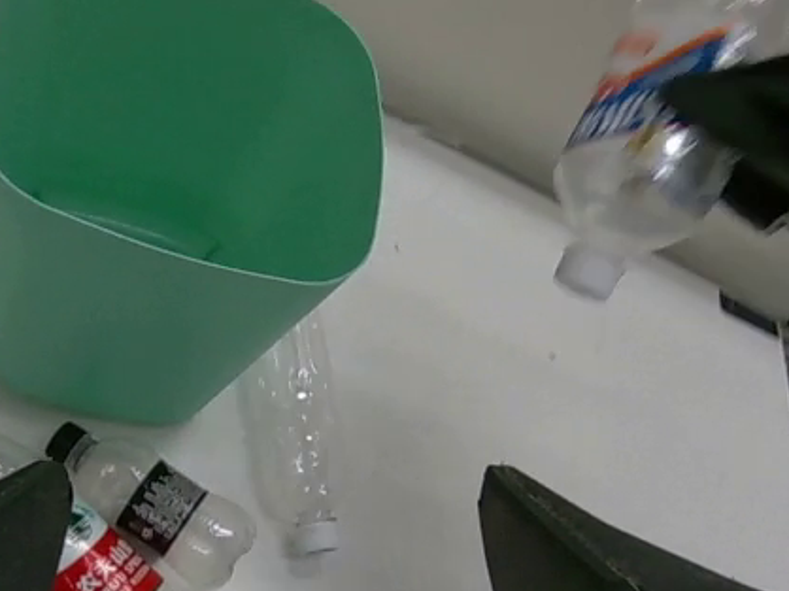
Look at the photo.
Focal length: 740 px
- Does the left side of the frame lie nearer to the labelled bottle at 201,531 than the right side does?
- Yes
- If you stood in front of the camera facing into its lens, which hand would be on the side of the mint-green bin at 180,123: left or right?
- Right
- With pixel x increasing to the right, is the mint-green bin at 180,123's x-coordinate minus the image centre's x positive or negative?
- Negative
